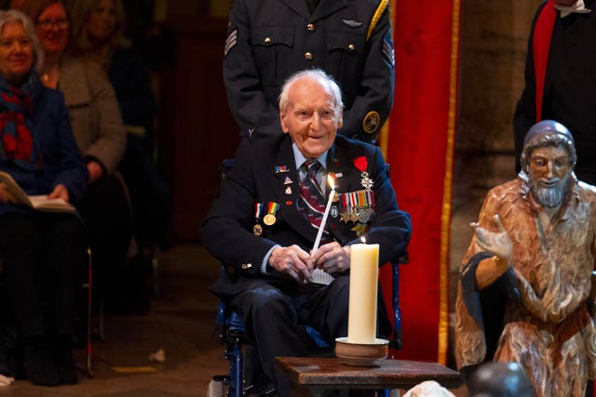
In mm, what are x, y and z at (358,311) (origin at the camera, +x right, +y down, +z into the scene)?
(151, 280, 6656)

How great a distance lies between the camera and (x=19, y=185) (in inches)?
469

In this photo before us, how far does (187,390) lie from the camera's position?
36.9 ft

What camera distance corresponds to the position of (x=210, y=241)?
28.9 ft

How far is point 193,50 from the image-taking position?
76.1 feet

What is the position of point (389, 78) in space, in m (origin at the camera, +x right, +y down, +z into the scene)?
(0.34, -0.44, 9.95)

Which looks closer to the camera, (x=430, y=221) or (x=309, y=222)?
(x=309, y=222)

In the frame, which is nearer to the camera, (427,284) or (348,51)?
(348,51)

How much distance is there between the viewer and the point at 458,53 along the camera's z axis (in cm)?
1180

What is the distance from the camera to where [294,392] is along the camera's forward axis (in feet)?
24.2

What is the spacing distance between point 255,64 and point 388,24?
21.4 inches

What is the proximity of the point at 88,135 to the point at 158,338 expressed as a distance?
116 cm

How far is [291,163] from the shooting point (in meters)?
9.10

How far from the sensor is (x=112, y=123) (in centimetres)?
1434

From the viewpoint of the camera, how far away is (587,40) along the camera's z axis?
9.44 meters

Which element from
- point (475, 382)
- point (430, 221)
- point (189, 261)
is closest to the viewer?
point (475, 382)

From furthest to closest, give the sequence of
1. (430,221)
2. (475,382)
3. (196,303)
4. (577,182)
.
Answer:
(196,303), (430,221), (577,182), (475,382)

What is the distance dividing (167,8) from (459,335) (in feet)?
51.8

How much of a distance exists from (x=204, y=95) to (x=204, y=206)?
103cm

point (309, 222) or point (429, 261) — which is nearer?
point (309, 222)

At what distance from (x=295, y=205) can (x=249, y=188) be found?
0.66 ft

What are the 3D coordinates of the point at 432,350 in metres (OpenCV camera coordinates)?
(0.59, 0.67, 11.87)

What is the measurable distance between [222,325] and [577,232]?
1512 millimetres
